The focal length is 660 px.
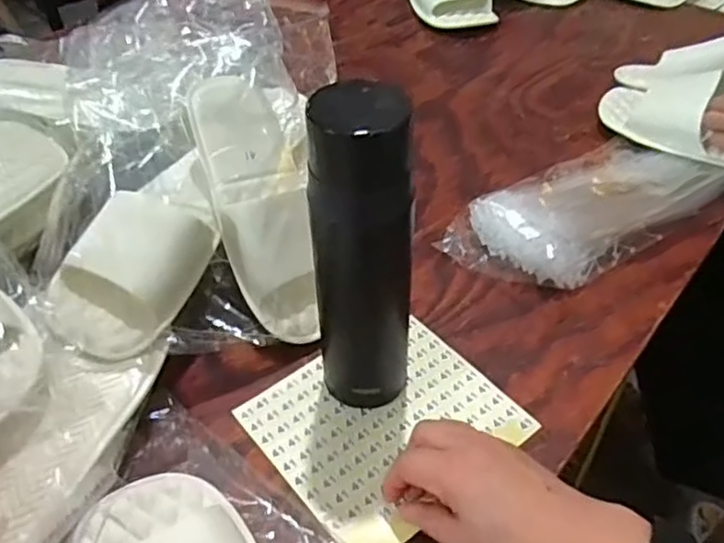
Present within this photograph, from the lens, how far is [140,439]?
467 mm

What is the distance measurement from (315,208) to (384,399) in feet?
0.570

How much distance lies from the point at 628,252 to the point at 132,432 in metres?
0.447

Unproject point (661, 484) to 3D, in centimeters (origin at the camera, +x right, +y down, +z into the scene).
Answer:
(48.9, 34.7, 105.4)

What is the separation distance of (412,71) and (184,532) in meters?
0.653

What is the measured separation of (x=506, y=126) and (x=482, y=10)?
0.927 ft

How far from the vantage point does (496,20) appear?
0.962 metres

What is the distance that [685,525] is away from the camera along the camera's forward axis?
40.50 inches

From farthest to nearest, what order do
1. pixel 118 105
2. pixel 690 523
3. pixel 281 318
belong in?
1. pixel 690 523
2. pixel 118 105
3. pixel 281 318

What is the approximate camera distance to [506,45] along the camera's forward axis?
921 mm

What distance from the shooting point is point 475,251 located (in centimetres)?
60.2

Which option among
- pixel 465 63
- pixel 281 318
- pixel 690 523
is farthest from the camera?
pixel 690 523

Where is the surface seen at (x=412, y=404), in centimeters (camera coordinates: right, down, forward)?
(3.8, 10.1, 49.2)

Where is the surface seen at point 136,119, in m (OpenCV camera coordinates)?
(-0.212, -0.143, 0.623)

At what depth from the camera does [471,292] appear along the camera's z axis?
57.6cm

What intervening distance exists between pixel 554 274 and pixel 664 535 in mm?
701

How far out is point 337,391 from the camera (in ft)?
1.628

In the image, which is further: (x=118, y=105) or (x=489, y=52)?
(x=489, y=52)

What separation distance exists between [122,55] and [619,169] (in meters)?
0.516

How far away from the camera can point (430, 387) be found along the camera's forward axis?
1.658 ft

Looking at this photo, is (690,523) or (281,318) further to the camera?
(690,523)

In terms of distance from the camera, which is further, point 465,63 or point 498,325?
point 465,63

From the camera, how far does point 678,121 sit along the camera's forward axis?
2.341 ft
